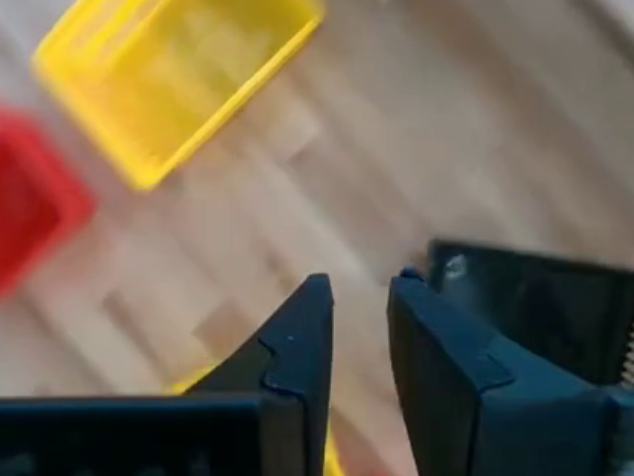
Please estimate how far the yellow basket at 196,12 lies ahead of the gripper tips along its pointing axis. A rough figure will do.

Approx. 27 cm.

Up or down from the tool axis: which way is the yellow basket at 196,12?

Up.

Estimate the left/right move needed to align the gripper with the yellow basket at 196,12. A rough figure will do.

9 cm to the left.

